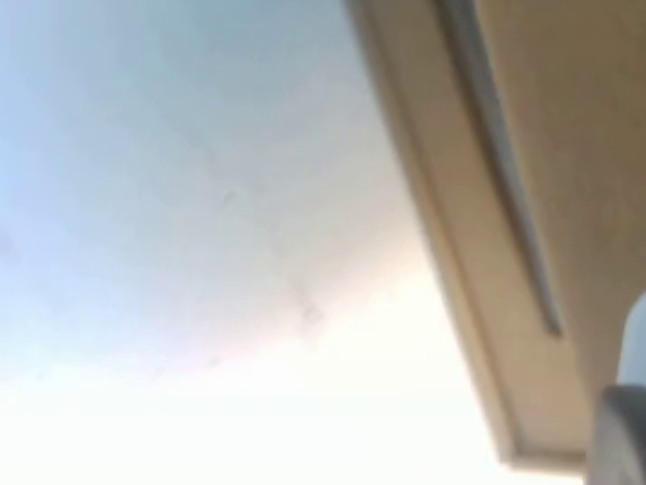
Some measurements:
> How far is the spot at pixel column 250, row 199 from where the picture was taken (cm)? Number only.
32.5
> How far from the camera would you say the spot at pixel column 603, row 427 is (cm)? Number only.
11.9
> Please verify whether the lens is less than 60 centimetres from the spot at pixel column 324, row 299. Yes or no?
Yes.
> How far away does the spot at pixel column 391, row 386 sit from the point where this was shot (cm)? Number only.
36.6
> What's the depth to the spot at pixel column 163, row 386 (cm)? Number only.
29.1
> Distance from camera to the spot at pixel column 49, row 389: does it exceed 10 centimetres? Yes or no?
Yes.
